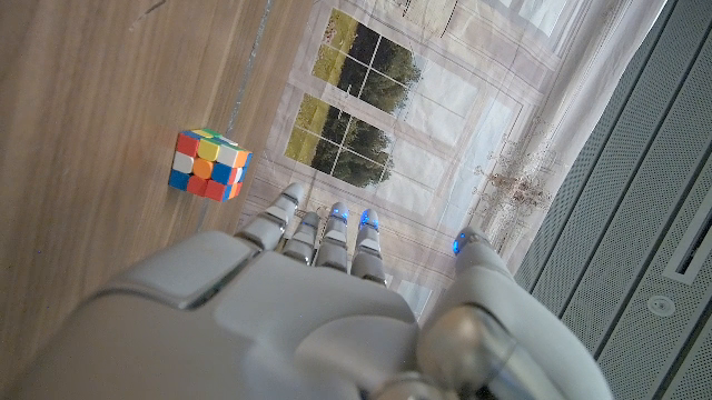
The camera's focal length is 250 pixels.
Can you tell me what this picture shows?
A grey robotic hand with blue lights on some fingertips reaches out near a scrambled puzzle cube on a wood-look surface, with a printed backdrop of windows and trees behind it.
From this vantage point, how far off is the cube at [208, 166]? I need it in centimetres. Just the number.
25.6
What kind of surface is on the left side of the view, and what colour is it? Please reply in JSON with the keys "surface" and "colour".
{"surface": "wood-grain surface", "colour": "brown"}
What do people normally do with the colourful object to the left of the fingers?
It's a puzzle that people twist to get each side to a single colour.
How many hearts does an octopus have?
Three hearts
